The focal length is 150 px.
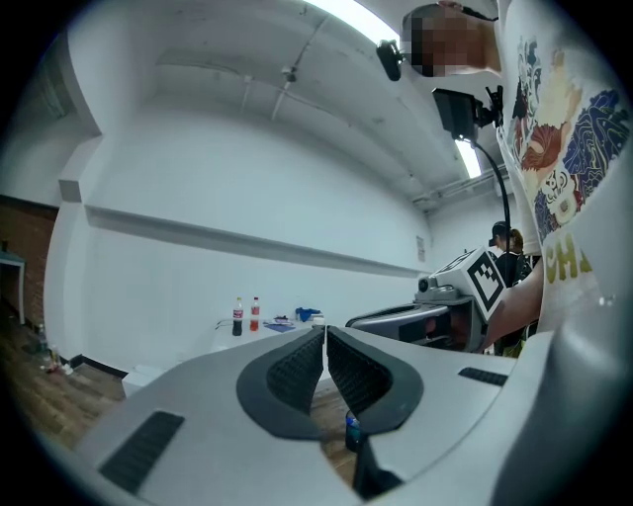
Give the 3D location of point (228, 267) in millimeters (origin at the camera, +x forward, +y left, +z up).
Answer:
(1223, 824, -128)

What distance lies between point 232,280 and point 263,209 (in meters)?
0.71

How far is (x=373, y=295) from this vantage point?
6.865 ft

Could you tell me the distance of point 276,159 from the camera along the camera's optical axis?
147.1 centimetres

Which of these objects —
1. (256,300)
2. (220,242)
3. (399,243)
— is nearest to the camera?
(256,300)

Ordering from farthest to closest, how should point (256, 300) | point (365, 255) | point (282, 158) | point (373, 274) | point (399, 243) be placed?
point (399, 243), point (373, 274), point (365, 255), point (282, 158), point (256, 300)

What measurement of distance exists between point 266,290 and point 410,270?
2552 mm

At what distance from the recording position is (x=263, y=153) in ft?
4.59

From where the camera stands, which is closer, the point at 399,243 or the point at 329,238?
the point at 329,238

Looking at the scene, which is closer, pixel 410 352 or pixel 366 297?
pixel 410 352

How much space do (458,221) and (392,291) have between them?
240.2 cm

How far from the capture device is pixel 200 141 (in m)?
1.05

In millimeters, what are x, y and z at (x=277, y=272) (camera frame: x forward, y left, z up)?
(1452, 429, -191)

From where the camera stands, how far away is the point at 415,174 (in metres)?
2.30

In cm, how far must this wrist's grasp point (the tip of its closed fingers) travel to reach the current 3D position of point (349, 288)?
185.5

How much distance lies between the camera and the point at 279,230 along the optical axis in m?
1.38

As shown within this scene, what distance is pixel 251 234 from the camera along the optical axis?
1.24 m

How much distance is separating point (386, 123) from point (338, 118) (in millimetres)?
780

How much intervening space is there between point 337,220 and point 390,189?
159.2 centimetres

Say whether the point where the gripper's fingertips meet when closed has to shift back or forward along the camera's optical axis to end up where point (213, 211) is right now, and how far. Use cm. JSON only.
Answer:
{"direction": "forward", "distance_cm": 98.1}

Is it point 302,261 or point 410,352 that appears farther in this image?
point 302,261

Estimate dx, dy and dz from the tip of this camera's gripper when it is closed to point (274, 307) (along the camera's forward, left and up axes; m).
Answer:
(1.262, 0.455, -0.480)

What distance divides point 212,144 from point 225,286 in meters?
1.42

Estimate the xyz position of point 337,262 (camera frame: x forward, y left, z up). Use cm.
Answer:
(185.3, -21.6, -11.5)

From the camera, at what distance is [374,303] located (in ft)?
6.81

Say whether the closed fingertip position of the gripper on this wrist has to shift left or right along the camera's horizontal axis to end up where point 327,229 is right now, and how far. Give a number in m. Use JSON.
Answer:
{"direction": "right", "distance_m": 0.075}

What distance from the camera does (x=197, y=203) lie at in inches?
40.35
